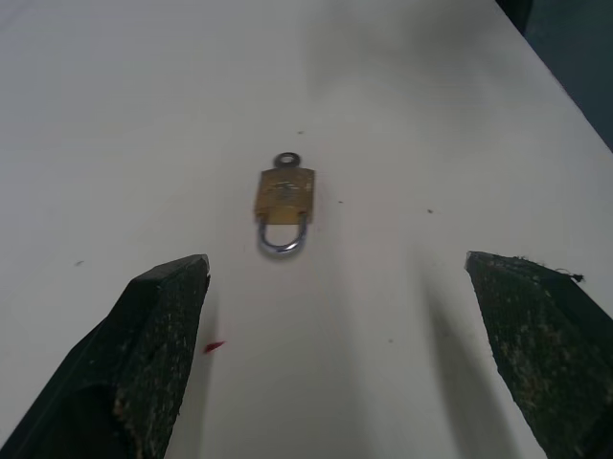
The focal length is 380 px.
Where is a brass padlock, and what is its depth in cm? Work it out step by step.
Position in the image: (283, 201)
Opposite edges: (256, 202), (312, 205)
Span in pixels = √((312 - 256)² + (205 - 202)²) = 56 px
Real span ≈ 2.2 cm
Distance = focal length · real span / span in pixels = 380 · 2.2 / 56 = 14.9 cm
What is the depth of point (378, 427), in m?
0.11
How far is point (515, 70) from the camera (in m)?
0.21
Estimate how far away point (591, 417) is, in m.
0.06
